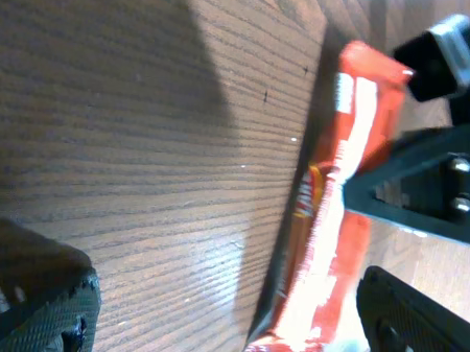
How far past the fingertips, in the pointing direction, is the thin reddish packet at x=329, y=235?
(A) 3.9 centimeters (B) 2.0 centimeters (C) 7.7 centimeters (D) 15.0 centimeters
C
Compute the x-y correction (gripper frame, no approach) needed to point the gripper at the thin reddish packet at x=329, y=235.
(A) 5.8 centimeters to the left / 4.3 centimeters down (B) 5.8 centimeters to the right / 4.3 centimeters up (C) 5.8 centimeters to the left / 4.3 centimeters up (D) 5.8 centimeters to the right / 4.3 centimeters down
D
